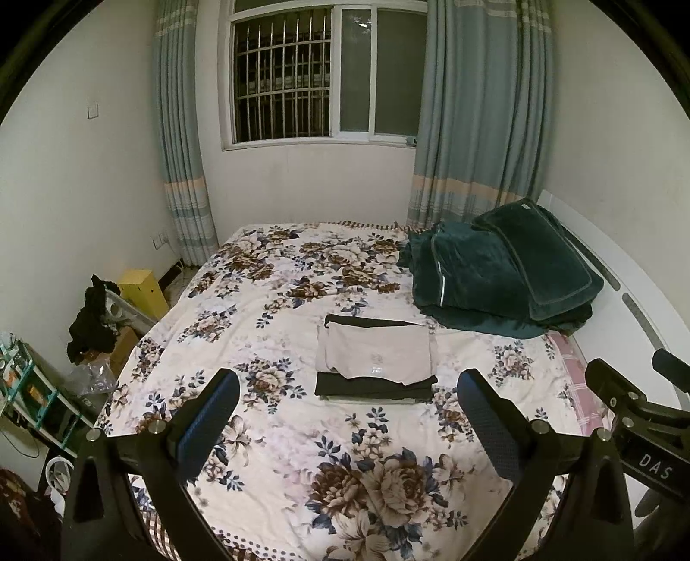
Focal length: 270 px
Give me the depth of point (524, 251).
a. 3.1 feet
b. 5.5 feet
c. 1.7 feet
a. 3.1 feet
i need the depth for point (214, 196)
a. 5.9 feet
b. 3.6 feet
a. 5.9 feet
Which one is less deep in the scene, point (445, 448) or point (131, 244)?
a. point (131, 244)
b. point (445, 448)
b. point (445, 448)
